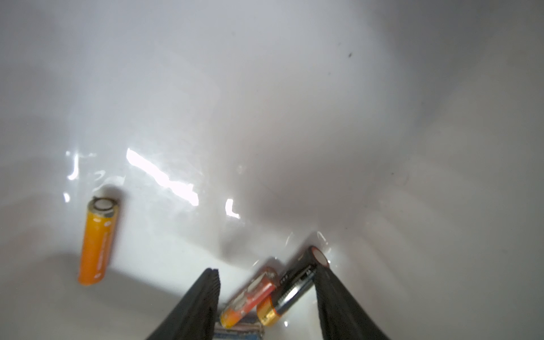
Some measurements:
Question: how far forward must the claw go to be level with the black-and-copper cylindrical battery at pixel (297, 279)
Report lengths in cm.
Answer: Something like 0.7 cm.

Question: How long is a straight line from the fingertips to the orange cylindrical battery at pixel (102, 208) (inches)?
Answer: 3.2 in in a straight line.

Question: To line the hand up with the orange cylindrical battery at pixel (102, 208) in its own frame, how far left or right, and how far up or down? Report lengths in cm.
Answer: Shift 7.4 cm left and 3.5 cm up.

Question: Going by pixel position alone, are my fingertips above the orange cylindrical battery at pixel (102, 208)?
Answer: No.

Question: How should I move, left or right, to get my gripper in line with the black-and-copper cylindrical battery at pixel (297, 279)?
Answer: Right!

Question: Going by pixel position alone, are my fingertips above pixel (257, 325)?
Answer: Yes.

